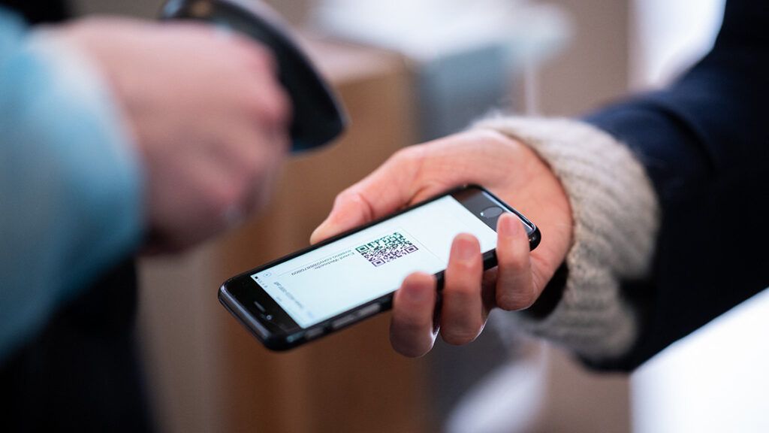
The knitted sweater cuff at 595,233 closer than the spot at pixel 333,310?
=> no
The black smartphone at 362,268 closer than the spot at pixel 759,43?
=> yes
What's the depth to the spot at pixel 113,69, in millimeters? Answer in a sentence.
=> The camera is separated from the spot at pixel 113,69 by 405 mm.
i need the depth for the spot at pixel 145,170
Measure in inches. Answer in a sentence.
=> The range from the camera to the spot at pixel 145,170 is 16 in.
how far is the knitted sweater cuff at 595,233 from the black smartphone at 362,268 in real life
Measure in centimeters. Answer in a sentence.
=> The black smartphone at 362,268 and the knitted sweater cuff at 595,233 sit about 12 cm from each other.
